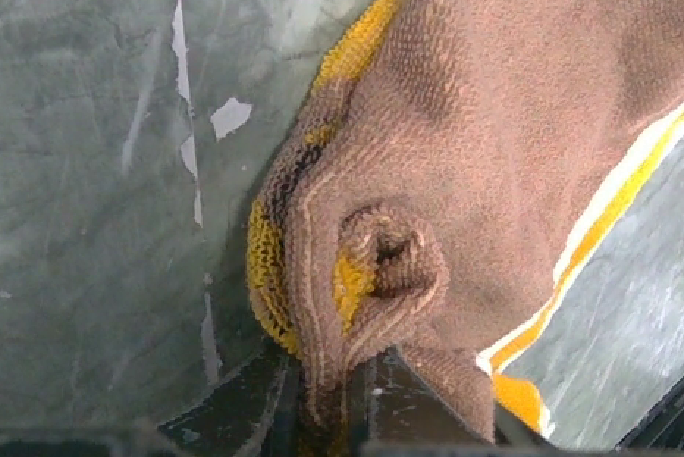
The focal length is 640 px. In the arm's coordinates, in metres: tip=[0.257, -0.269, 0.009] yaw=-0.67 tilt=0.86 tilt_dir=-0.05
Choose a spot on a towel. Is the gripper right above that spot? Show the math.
Towel: pixel (520, 71)
Where the gripper would land: (313, 302)
Gap right in the picture ≈ 0.047 m
Gap up in the picture ≈ 0.053 m
Picture right, in the arm's axes = (cos(yaw), sin(yaw)) = (cos(-0.67), sin(-0.67)) = (0.784, -0.621)
Picture up, in the arm's axes = (-sin(yaw), cos(yaw)) = (0.621, 0.784)
Move = gap right · picture right + gap up · picture up = 0.047 · (0.784, -0.621) + 0.053 · (0.621, 0.784) = (0.070, 0.012) m
Goal = tip + move = (0.257, -0.269) + (0.070, 0.012) = (0.327, -0.257) m
Distance to move = √(0.070² + 0.012²) = 0.071 m
Lined up (within 0.02 m)? 0.071 ≥ 0.02, so no
